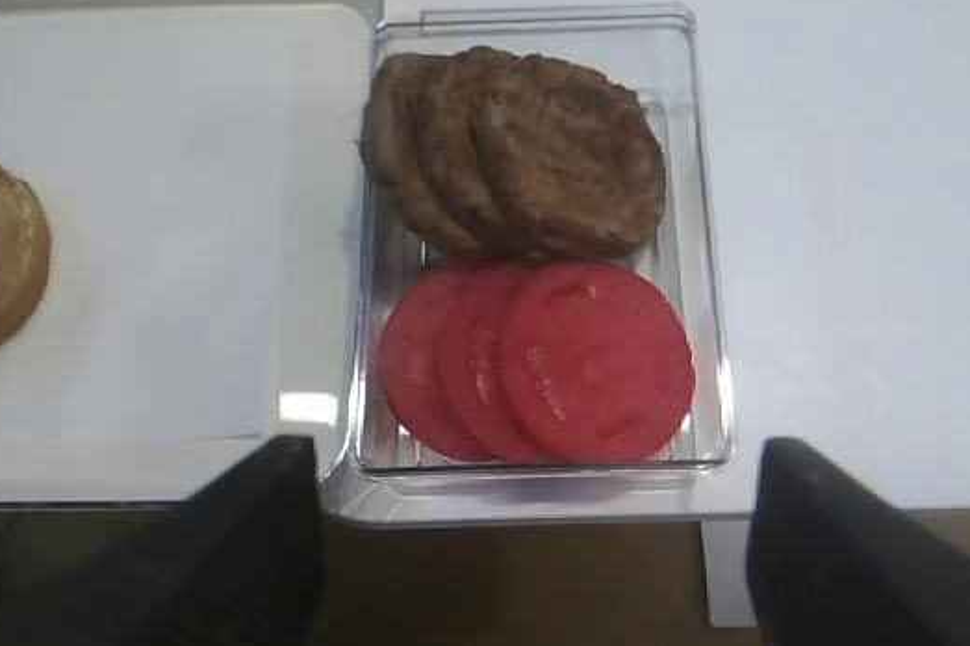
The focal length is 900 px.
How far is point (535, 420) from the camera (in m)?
0.329
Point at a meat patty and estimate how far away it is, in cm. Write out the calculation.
Position in the image: (570, 158)
Opposite edges: (525, 58), (616, 257)
Size in the image = sqrt((616 - 525)^2 + (257 - 58)^2) = 219 px
True size: about 8.7 cm
Depth = focal length * true size / size in the image = 900 * 8.7 / 219 = 35.8 cm
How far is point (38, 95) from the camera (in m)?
0.418
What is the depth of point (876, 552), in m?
0.087
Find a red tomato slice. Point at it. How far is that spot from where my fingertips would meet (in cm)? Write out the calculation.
Where the fingertips would meet: at (537, 503), depth: about 12.2 cm
Red tomato slice: at (596, 359), depth: about 34.7 cm
Forward = object depth - fingertip depth = 34.7 - 12.2 = 22.5 cm
Right of the fingertips: about 2.2 cm
Down from the fingertips: about -0.9 cm
Total distance = sqrt(forward^2 + right^2 + down^2) = sqrt(22.5^2 + 2.2^2 + (-0.9)^2) = 22.6 cm
